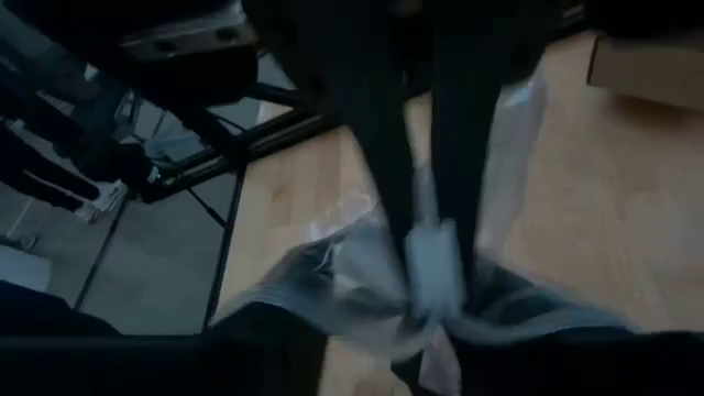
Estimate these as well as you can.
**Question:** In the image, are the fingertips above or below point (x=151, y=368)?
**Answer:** Above.

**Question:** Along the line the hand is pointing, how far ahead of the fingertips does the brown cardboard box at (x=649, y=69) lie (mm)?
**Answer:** 249

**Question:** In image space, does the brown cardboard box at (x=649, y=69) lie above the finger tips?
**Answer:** Yes.

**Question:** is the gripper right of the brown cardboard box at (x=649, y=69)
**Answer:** No.

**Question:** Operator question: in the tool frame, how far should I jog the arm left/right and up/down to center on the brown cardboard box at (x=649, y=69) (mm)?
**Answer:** 259 right, 53 up

